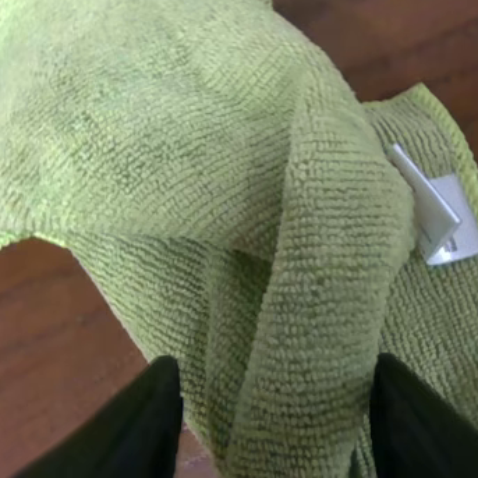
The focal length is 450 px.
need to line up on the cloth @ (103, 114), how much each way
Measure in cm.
left: 4 cm, up: 5 cm
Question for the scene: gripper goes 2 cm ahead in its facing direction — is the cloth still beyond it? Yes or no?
yes
